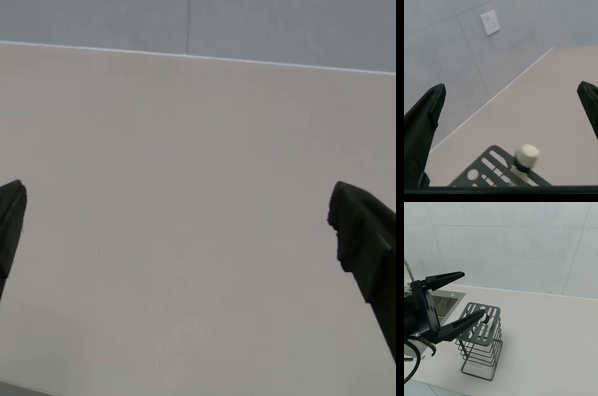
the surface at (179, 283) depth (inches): 13.3
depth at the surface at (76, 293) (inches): 12.7
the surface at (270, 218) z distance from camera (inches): 15.7
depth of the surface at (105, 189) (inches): 16.3
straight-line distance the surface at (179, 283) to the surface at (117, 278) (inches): 2.1
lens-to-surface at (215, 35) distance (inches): 26.5
